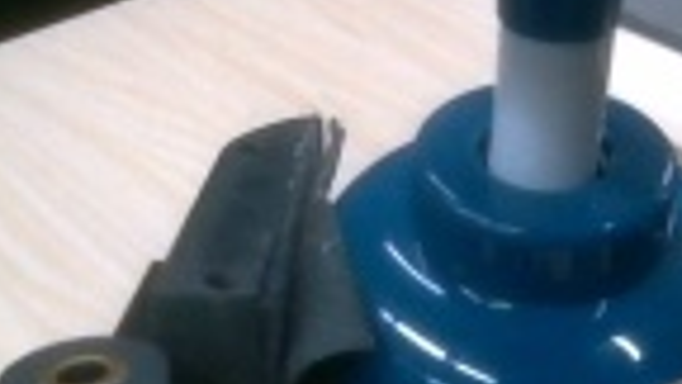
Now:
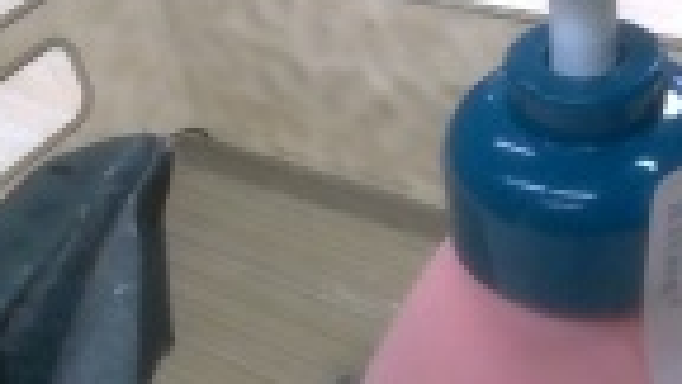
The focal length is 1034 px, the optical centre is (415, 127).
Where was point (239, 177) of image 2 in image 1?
hidden
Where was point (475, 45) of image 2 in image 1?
out of view
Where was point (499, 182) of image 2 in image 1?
moved
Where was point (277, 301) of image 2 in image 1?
out of view
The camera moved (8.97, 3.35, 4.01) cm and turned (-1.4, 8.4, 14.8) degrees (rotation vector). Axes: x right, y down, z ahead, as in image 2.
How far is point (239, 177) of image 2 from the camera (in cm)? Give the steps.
Match in image 1: hidden, so can't triangulate
Depth by eye ≈ 35.5 cm
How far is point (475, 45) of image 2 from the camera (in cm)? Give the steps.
Match in image 1: out of view, so can't triangulate
Depth by eye ≈ 29.0 cm
